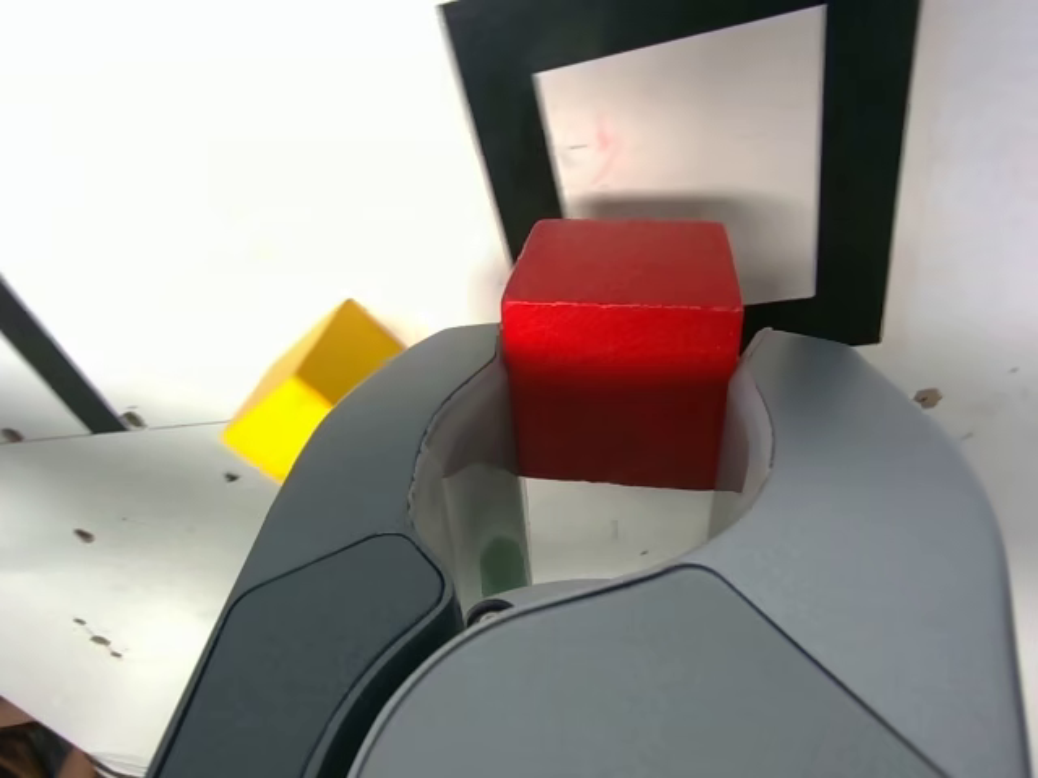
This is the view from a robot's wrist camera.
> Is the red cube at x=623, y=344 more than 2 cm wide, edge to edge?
Yep
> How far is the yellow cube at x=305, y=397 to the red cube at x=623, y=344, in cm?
Close to 9.5 cm.
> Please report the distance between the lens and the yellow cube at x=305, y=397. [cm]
Somewhere near 16.4 cm.
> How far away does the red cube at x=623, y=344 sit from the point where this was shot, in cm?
I'd say 10.4 cm.
